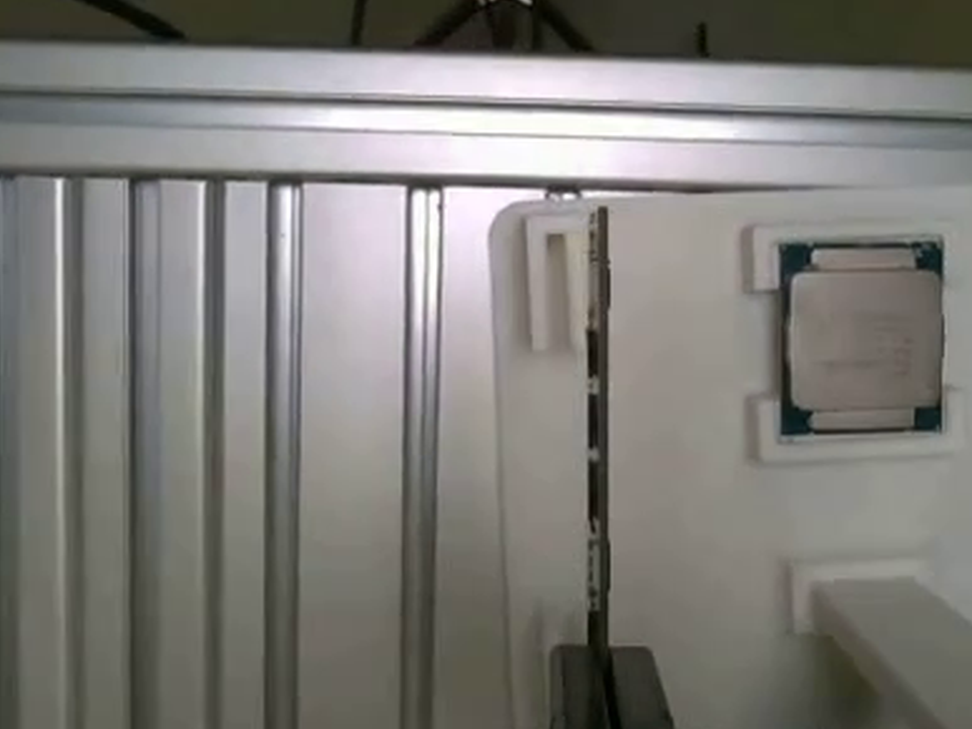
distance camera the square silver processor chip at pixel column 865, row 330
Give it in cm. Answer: About 26 centimetres.
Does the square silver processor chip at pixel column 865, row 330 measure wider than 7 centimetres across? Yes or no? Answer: no
